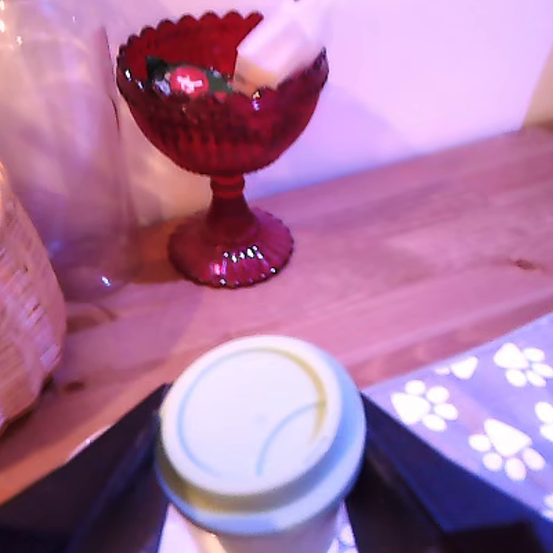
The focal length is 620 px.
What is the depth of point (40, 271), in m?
0.33
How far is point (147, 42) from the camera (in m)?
0.37
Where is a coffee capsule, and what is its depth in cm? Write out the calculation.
Pixel: (256, 430)
Opposite edges: (159, 415), (353, 486)
Size in the image = √((353 - 159)² + (486 - 415)²) = 207 px
True size ≈ 3.4 cm
Distance = focal length · true size / size in the image = 620 · 3.4 / 207 = 10.2 cm
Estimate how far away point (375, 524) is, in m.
0.10
